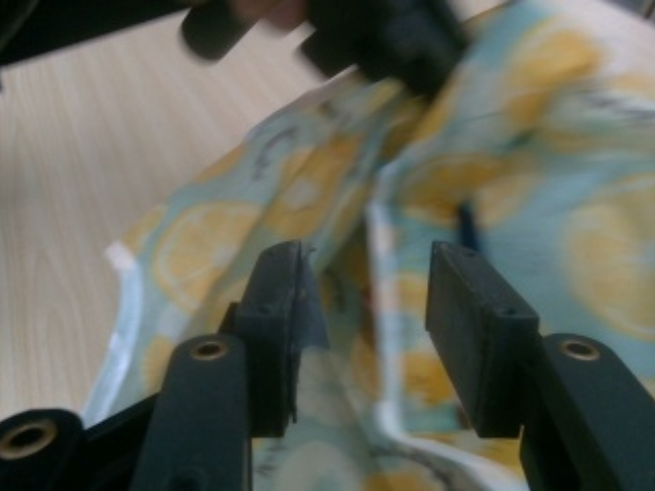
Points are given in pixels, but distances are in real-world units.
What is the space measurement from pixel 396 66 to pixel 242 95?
8.68 inches

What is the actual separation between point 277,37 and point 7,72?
265 millimetres

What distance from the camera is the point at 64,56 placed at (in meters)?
0.437

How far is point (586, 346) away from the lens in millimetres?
69

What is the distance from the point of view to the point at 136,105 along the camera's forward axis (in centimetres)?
38.4

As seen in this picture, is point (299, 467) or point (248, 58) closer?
point (299, 467)

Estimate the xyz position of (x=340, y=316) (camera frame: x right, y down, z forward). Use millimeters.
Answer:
(7, 36, 230)

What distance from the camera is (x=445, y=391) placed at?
19.5 cm

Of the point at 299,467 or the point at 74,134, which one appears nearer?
the point at 299,467

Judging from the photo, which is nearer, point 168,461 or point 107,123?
point 168,461

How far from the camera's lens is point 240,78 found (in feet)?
1.300

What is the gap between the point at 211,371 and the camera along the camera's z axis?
0.063 meters

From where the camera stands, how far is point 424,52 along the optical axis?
19.0 cm

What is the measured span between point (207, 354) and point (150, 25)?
0.490 meters

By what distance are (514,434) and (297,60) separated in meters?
0.391

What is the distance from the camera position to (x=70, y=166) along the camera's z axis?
346 millimetres

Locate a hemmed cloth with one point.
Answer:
[608, 205]

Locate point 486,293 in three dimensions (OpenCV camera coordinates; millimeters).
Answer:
(28, 9, 79)
